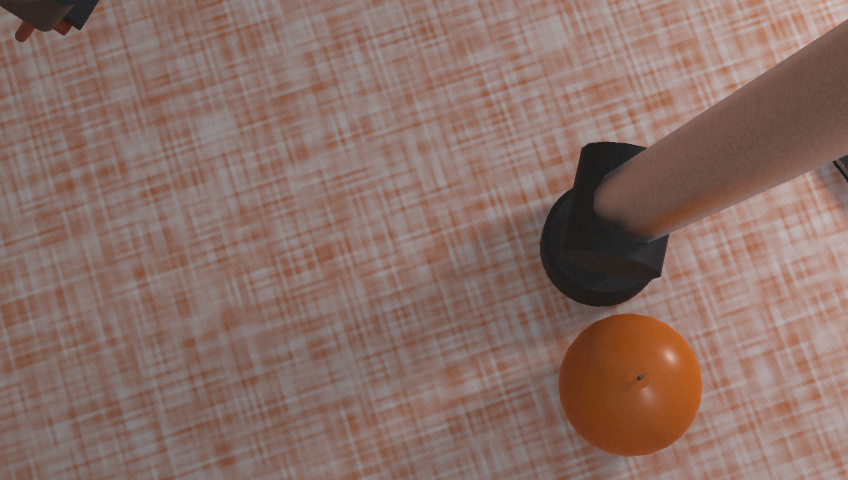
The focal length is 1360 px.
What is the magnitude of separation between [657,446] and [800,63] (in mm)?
341

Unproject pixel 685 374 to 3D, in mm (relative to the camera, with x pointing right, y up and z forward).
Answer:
(148, -76, 770)

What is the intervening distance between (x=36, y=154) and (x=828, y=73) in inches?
22.11

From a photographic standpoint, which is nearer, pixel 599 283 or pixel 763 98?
pixel 763 98

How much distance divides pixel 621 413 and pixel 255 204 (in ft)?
0.881

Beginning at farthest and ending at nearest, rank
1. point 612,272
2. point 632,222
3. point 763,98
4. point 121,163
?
point 121,163 → point 612,272 → point 632,222 → point 763,98

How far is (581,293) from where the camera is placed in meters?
0.818

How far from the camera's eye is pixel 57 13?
1.798 ft

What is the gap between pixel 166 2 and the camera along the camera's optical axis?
892mm

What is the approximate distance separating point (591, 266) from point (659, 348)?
62 mm

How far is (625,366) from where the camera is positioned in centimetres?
76.4

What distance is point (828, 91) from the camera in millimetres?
469

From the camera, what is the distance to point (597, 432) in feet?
2.542

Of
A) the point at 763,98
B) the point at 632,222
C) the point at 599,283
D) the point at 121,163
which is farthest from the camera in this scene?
the point at 121,163

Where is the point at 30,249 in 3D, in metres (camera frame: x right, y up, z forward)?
(-0.249, -0.006, 0.860)

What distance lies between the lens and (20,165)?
871 millimetres

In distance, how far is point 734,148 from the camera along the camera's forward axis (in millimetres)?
549

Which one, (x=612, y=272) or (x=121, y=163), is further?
(x=121, y=163)

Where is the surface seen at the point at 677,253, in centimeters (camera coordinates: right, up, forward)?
(15.9, -0.8, 85.4)

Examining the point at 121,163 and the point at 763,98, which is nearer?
the point at 763,98

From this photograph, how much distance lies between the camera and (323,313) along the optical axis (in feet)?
2.786

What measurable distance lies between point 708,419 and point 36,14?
1.567 ft

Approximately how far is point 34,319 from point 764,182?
488 millimetres
